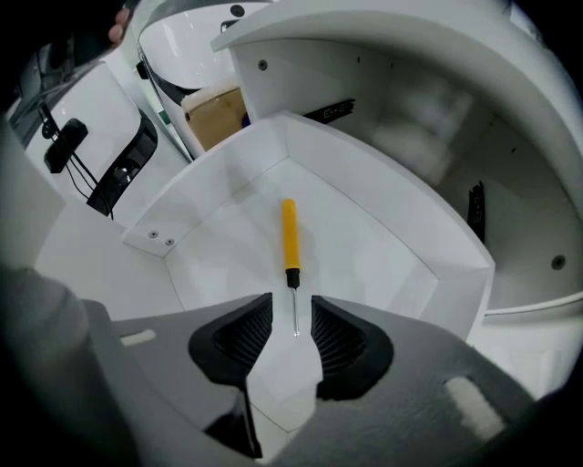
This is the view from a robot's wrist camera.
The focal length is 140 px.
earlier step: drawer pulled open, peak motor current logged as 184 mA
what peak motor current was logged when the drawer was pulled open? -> the peak motor current was logged as 184 mA.
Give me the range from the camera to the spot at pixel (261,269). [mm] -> ~163 mm
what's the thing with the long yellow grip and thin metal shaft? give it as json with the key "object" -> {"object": "screwdriver"}
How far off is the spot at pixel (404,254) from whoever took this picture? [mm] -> ~154 mm
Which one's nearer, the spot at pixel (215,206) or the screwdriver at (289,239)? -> the screwdriver at (289,239)
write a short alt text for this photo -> a wrist camera view of a gripper's black fingers reaching toward a yellow-handled tool in an open white drawer.
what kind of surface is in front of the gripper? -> it's the smooth white bottom of an open drawer or tray with raised sides.
